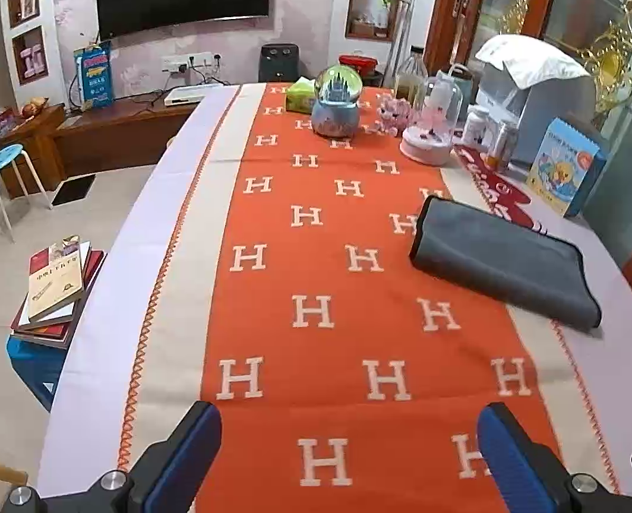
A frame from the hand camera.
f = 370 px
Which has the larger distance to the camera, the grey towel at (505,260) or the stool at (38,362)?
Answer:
The stool.
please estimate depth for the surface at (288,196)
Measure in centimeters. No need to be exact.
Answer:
That's 58 centimeters.
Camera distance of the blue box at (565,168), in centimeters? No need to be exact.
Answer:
That's 59 centimeters.
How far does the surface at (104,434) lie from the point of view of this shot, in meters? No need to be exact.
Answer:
The depth is 0.29 meters.
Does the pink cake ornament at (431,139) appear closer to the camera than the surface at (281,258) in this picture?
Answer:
No
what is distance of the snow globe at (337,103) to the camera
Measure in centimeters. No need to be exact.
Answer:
Somewhere near 71 centimeters.
